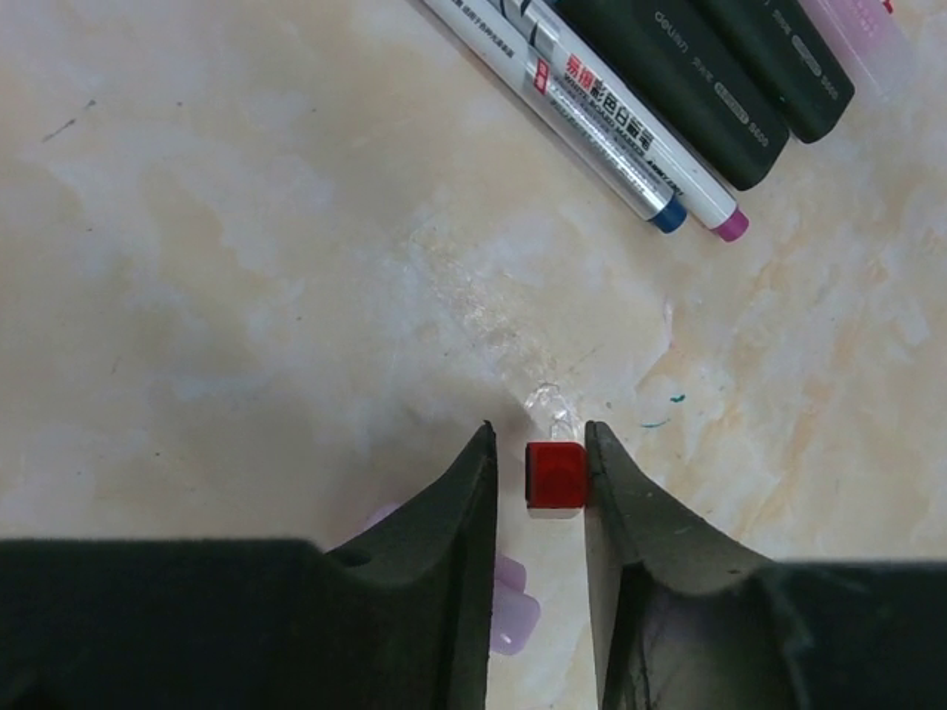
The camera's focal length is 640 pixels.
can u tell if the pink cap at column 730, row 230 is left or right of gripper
right
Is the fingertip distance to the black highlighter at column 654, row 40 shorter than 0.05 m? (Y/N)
N
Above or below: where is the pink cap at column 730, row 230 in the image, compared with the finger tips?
above
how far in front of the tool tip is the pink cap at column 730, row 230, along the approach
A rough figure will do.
6 cm
